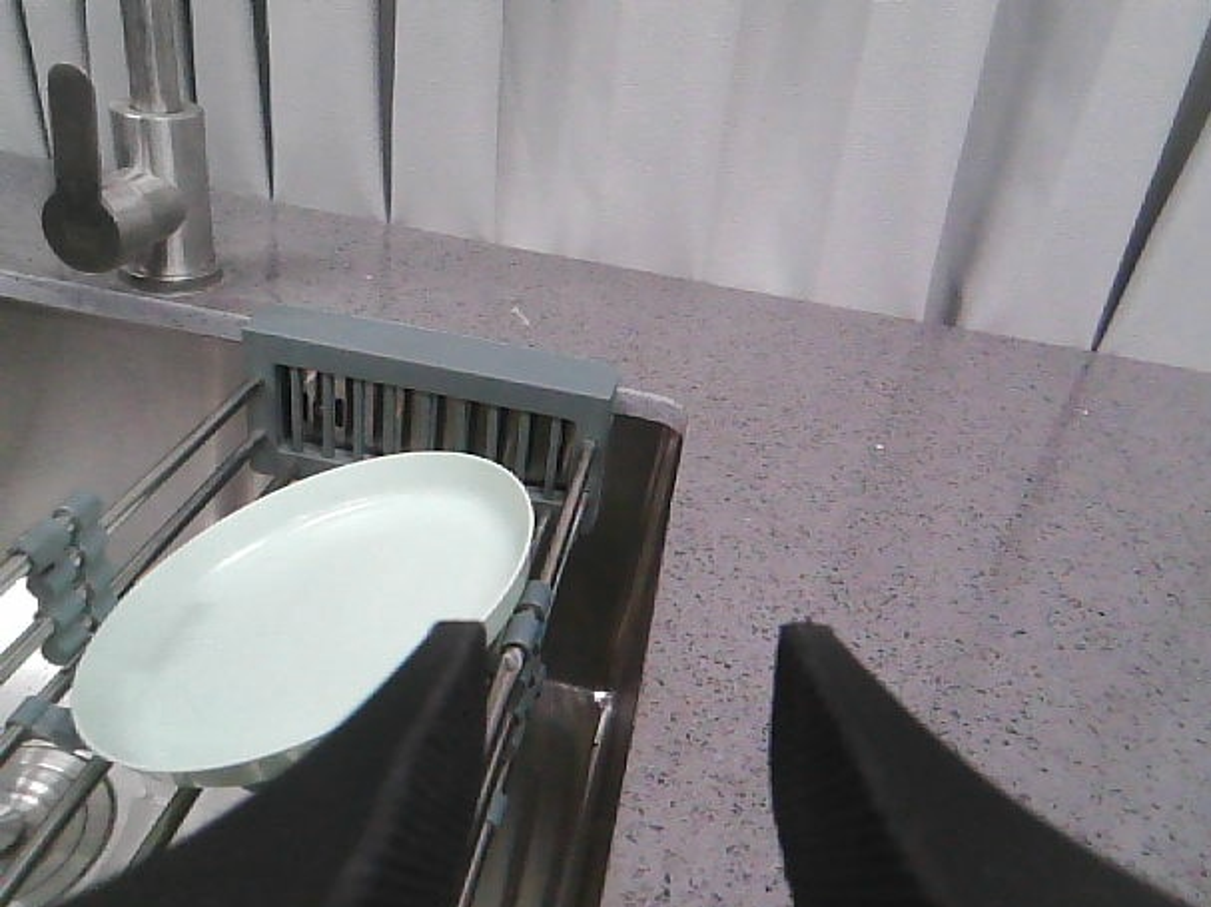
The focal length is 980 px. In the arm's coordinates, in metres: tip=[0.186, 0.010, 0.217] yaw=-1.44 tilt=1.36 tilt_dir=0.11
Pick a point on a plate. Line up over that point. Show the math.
Plate: pixel (254, 638)
Spot straight below the gripper: below the image
Error right in the image ≈ -0.126 m
Error up in the image ≈ 0.213 m
Image right, in the arm's axes = (cos(yaw), sin(yaw)) = (cos(-1.44), sin(-1.44)) = (0.130, -0.991)
Image up, in the arm's axes = (-sin(yaw), cos(yaw)) = (0.991, 0.130)
Move = error right × image right + error up × image up = -0.126 × (0.130, -0.991) + 0.213 × (0.991, 0.130) = (0.195, 0.153) m
Target = tip + move = (0.186, 0.010) + (0.195, 0.153) = (0.381, 0.163) m
Distance to move = √(0.195² + 0.153²) = 0.248 m
Lined up before moving (within 0.02 m)? 0.248 ≥ 0.02, so no
